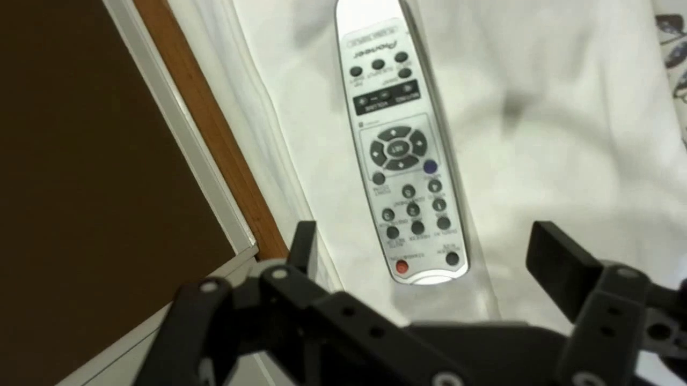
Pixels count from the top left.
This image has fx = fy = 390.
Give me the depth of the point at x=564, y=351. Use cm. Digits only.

7.6

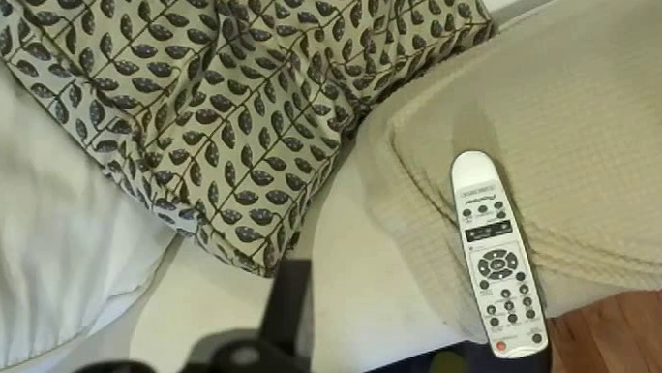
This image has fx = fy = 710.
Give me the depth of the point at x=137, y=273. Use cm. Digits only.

65.5

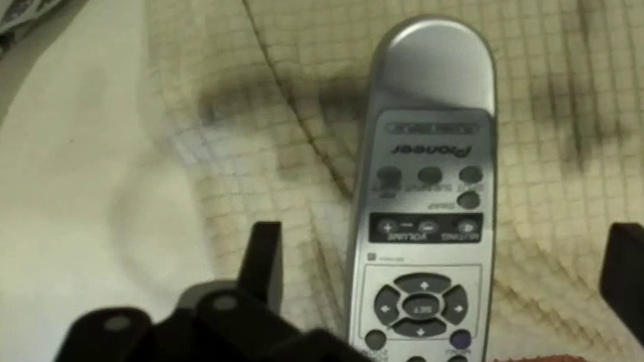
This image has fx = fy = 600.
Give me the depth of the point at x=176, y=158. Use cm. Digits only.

21.0

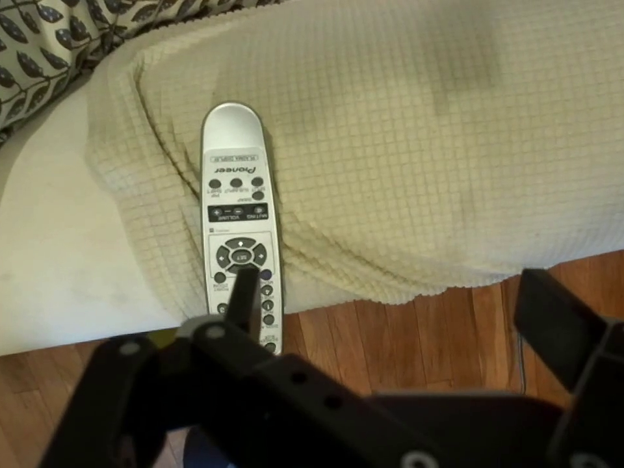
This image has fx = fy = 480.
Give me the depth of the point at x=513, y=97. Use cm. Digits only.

29.5

